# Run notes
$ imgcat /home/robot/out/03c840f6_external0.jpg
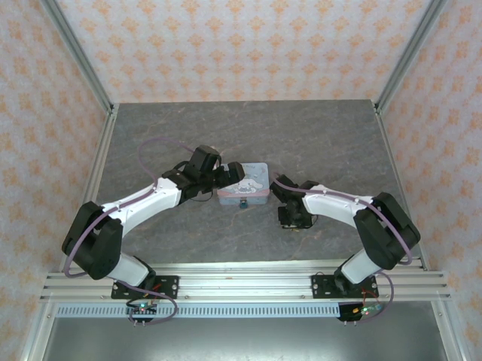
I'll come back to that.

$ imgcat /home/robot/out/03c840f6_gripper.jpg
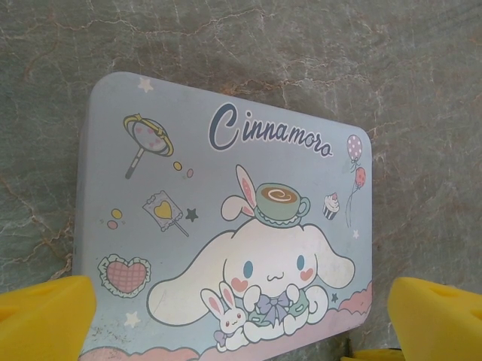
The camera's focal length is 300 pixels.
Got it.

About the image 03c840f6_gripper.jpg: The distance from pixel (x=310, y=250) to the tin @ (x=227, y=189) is 6.4 centimeters.
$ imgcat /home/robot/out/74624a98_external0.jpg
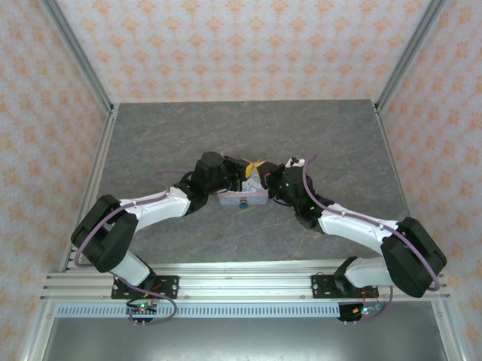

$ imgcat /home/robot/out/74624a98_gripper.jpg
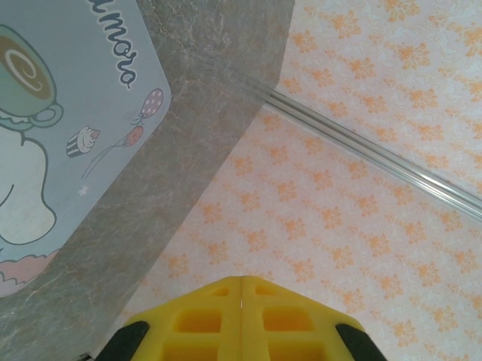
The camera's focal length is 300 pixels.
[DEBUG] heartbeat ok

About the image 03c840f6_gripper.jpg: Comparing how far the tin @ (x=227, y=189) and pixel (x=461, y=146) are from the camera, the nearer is the tin @ (x=227, y=189).
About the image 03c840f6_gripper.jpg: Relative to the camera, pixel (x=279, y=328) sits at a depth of 15.1 centimeters.
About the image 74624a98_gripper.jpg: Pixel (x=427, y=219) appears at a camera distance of 70.1 centimeters.
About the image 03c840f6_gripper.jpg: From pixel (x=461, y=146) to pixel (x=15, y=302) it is 56.6 centimeters.
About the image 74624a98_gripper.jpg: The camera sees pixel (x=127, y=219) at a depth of 38.7 centimeters.
